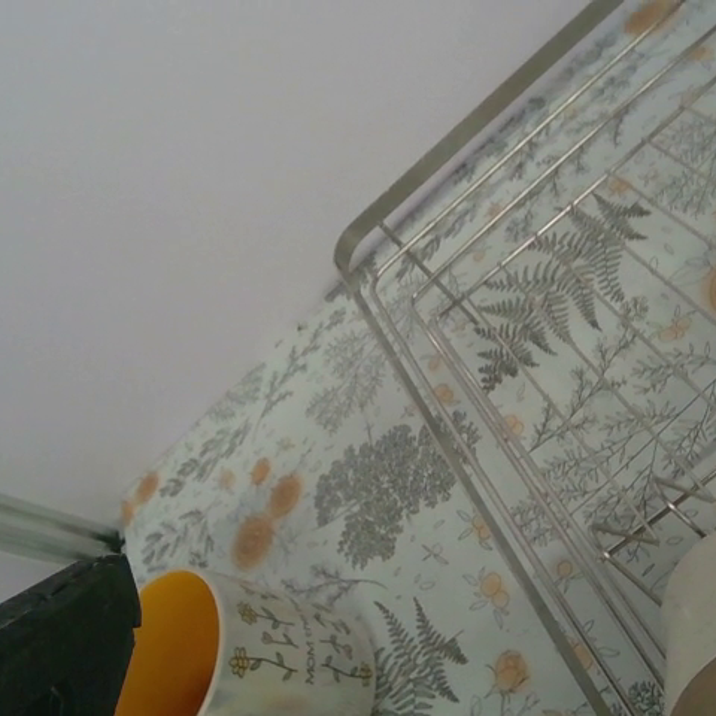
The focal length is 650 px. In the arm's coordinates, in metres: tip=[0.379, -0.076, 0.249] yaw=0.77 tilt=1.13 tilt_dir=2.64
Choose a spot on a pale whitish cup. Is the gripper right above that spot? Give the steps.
Pale whitish cup: pixel (709, 686)
Spot straight below the gripper: (658, 687)
Gap right in the image ~ 0.015 m
Gap up in the image ~ -0.002 m
Image right, in the arm's axes = (cos(yaw), sin(yaw)) = (cos(0.77), sin(0.77)) = (0.718, 0.696)
Image up, in the arm's axes = (-sin(yaw), cos(yaw)) = (-0.696, 0.718)
Move = gap right * image right + gap up * image up = 0.015 * (0.718, 0.696) + (-0.002) * (-0.696, 0.718) = (0.012, 0.009) m
Target = tip + move = (0.379, -0.076) + (0.012, 0.009) = (0.391, -0.067) m
Length of the move = sqrt(0.012**2 + 0.009**2) = 0.015 m
Lined up (within 0.02 m)? 0.015 < 0.02, so yes
